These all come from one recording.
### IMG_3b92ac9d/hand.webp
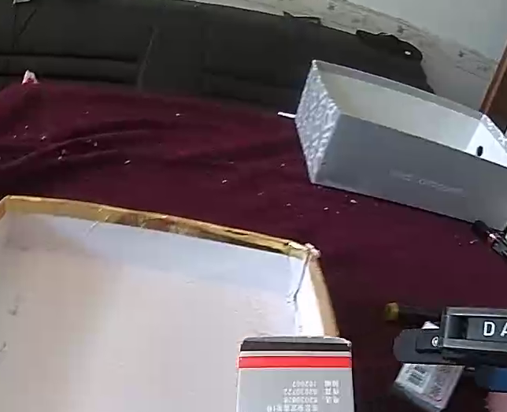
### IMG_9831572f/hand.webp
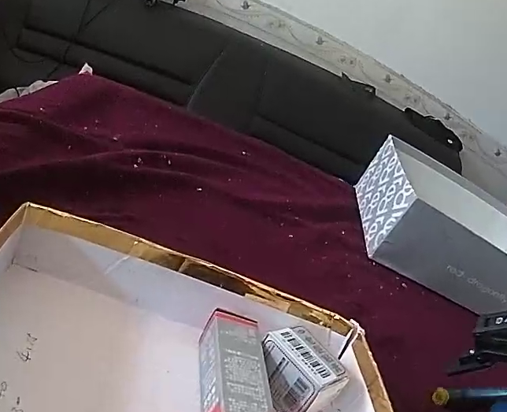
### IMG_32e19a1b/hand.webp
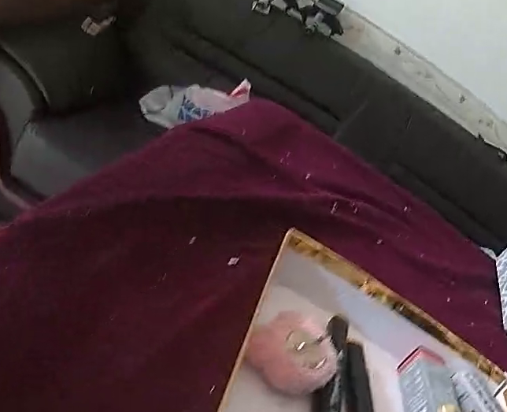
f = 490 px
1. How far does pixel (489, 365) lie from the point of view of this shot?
338 millimeters
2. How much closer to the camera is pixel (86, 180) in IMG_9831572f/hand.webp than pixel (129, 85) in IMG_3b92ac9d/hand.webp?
1049 millimeters
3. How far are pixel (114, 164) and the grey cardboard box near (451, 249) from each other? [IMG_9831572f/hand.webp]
371 millimeters
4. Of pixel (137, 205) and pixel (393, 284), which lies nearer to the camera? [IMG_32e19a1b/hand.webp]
Pixel (137, 205)
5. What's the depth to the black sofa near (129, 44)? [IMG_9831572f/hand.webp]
1397 millimeters
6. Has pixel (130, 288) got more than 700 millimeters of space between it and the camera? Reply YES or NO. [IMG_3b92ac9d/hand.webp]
NO
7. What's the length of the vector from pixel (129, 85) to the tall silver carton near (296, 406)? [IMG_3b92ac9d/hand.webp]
1450 millimeters
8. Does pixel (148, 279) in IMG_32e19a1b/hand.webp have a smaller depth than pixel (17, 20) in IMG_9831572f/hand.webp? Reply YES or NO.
YES
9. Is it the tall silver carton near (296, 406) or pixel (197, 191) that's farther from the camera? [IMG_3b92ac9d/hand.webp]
Pixel (197, 191)
